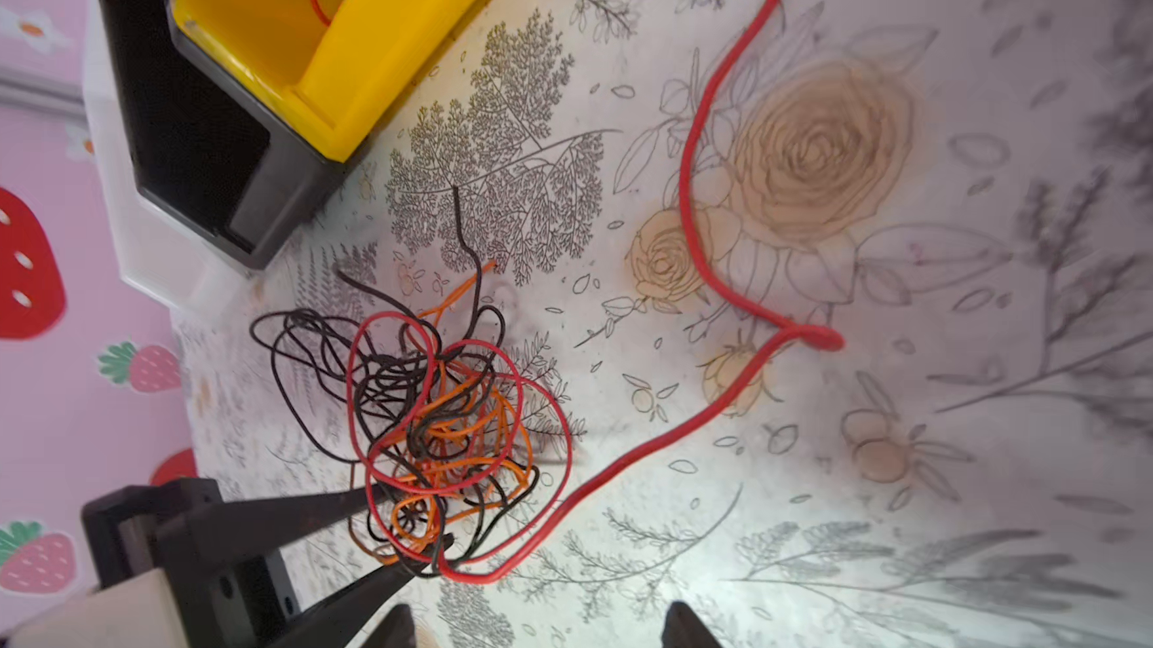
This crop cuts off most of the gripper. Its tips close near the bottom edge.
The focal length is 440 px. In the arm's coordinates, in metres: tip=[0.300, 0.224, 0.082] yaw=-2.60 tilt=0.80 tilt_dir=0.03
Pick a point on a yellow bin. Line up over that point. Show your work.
Yellow bin: at (331, 73)
Spot straight below the gripper: (673, 522)
Offset right in the image ≈ -0.120 m
Offset up in the image ≈ 0.152 m
Image right, in the arm's axes = (cos(yaw), sin(yaw)) = (cos(-2.60), sin(-2.60)) = (-0.857, -0.516)
Image up, in the arm's axes = (-sin(yaw), cos(yaw)) = (0.516, -0.857)
Move = offset right * image right + offset up * image up = -0.120 * (-0.857, -0.516) + 0.152 * (0.516, -0.857) = (0.181, -0.068) m
Target = tip + move = (0.300, 0.224) + (0.181, -0.068) = (0.481, 0.156) m
Distance to move = sqrt(0.181^2 + (-0.068)^2) = 0.193 m
Already lined up (within 0.02 m)? 0.193 >= 0.02, so no
